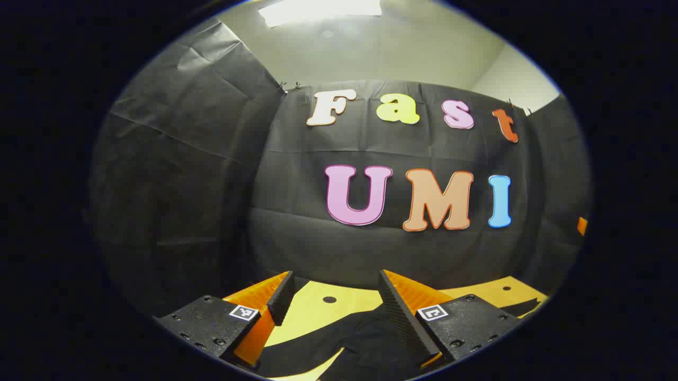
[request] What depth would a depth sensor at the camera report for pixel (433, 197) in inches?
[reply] Around 25.5 inches.
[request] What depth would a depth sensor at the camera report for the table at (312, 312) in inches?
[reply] Around 16.2 inches.
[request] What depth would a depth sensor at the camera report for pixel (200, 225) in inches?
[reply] Around 18.3 inches.
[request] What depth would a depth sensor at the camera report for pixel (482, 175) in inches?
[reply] Around 23.7 inches.
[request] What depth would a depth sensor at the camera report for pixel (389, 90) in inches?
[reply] Around 32.4 inches.
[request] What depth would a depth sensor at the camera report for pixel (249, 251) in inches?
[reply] Around 29.9 inches.
